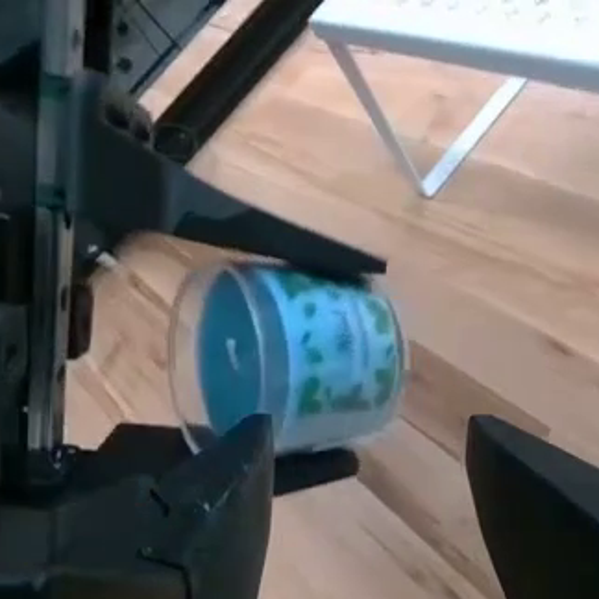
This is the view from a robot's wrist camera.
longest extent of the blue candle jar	63 mm.
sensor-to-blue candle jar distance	131 mm.
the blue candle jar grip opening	43 mm.
